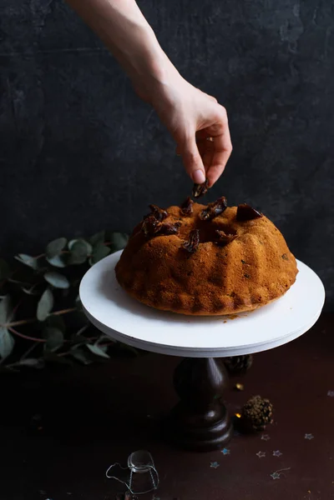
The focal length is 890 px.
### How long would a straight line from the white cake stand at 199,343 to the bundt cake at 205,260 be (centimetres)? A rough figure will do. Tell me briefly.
About 11 cm apart.

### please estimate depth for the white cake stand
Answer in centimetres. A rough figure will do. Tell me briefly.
Close to 100 cm.

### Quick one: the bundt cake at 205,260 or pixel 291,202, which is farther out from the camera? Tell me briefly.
Pixel 291,202, I'd say.

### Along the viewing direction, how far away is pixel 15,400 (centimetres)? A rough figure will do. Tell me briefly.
Roughly 129 cm from the viewpoint.

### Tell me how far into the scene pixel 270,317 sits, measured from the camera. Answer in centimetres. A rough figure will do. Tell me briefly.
It's about 106 cm away.

